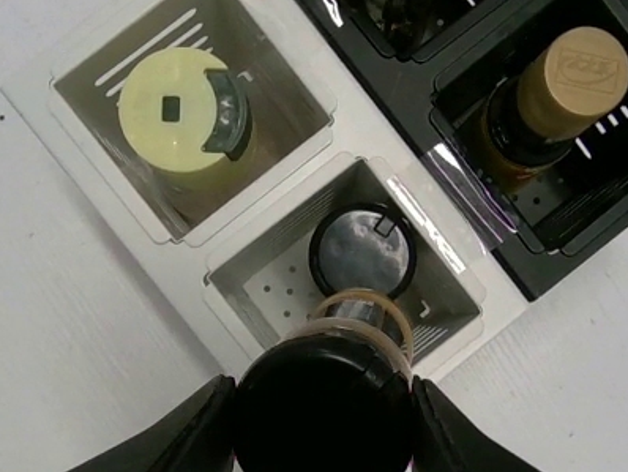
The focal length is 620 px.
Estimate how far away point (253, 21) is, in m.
0.230
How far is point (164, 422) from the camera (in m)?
0.112
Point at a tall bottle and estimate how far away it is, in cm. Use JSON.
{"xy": [530, 123], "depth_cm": 20.9}
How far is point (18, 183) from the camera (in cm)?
35.3
